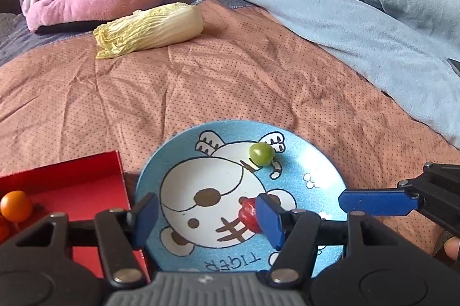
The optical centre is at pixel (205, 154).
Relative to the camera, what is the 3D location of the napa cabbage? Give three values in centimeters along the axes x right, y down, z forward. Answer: [-10.3, -18.3, 44.8]
